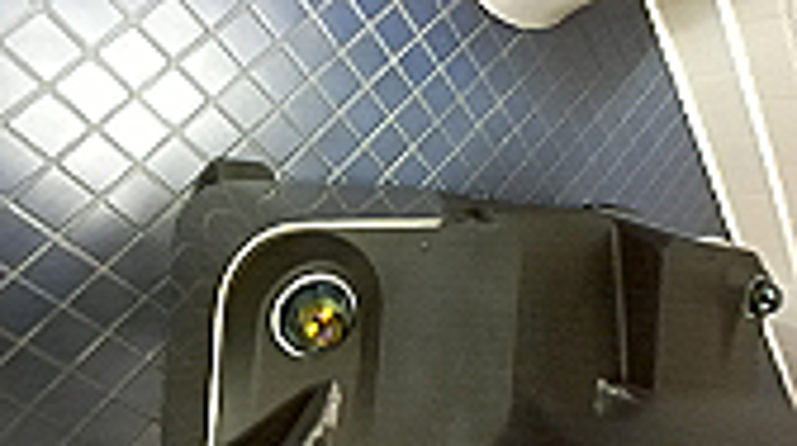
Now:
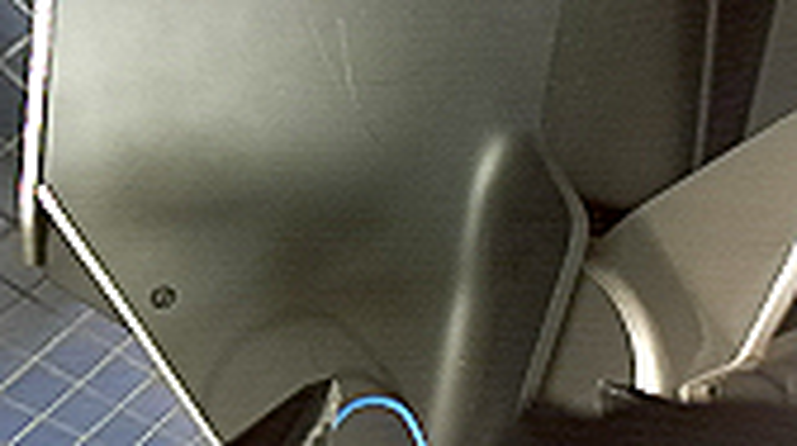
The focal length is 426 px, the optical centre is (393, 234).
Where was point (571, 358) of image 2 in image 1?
out of view
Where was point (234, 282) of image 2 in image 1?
out of view
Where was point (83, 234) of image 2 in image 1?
out of view
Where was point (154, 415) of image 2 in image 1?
out of view
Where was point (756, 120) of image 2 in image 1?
[656, 392]
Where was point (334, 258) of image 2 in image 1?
out of view
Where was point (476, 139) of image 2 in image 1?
out of view
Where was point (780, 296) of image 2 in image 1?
out of view
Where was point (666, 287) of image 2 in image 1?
out of view
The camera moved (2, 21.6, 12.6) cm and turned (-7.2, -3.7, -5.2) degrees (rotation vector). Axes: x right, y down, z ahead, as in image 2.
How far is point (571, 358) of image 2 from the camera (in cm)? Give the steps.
Same point in image 1: out of view, so can't triangulate
Depth ≈ 21.2 cm
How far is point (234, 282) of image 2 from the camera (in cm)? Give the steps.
Same point in image 1: out of view, so can't triangulate
Depth ≈ 18.5 cm
